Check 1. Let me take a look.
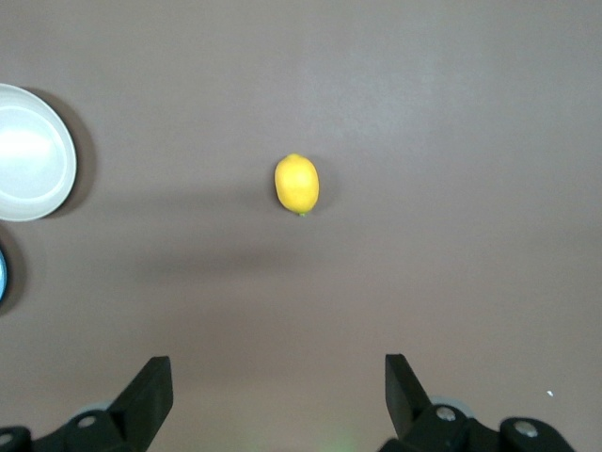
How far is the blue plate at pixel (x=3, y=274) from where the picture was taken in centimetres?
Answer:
About 56.7 centimeters.
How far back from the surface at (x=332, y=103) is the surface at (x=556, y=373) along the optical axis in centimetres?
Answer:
About 8.2 centimeters.
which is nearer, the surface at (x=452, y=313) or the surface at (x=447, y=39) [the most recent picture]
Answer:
The surface at (x=447, y=39).
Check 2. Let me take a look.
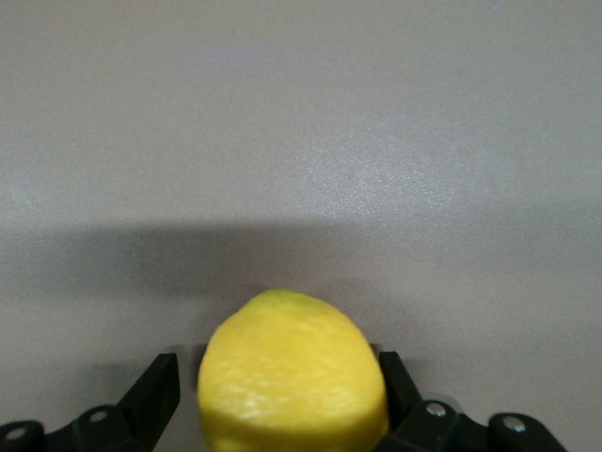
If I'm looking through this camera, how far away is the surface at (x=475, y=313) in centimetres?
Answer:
About 15.1 centimeters.
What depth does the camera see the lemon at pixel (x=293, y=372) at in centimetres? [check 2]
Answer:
About 10.8 centimeters.
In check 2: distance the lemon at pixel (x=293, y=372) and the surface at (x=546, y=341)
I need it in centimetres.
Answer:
About 11.4 centimeters.
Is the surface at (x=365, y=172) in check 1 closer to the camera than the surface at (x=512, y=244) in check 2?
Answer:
No.
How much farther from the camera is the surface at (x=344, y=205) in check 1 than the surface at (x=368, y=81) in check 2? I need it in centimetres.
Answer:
42.0 centimeters.
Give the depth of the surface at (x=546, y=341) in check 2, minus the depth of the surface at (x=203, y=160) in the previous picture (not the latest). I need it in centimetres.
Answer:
-40.3 centimeters.
